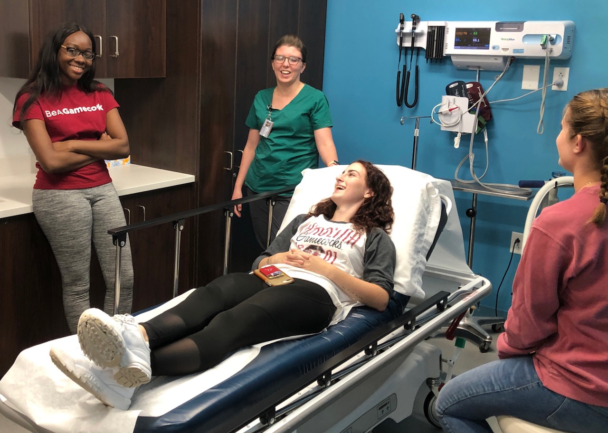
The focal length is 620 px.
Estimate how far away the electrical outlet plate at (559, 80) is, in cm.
318.9
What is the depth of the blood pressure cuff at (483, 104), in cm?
337.9
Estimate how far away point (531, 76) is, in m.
3.277
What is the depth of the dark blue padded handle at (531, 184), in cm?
275.4
